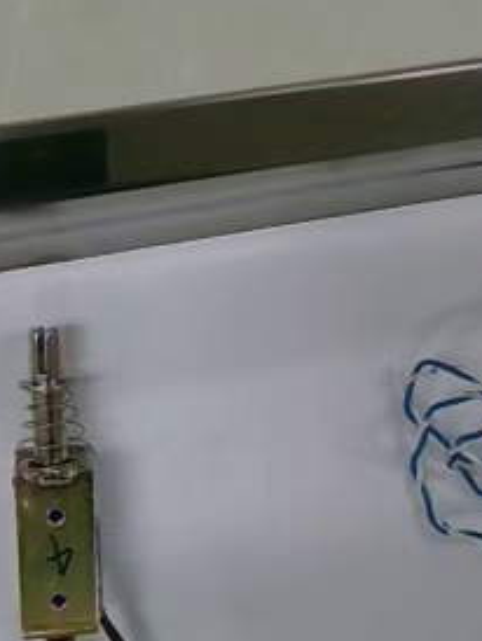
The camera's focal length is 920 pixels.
From the camera's point of view, is the metal tray seen at (x=237, y=164) more than 9 inches away? (Y/N)

N

What's the depth to point (x=366, y=504)? Use inches.

7.1

What distance is point (x=438, y=417) from the camera at? Use inches.

7.1

Report the depth value at point (x=434, y=108). Use inches.

5.6

is point (x=66, y=401) behind point (x=19, y=167) depth-wise
(Y/N)

Y

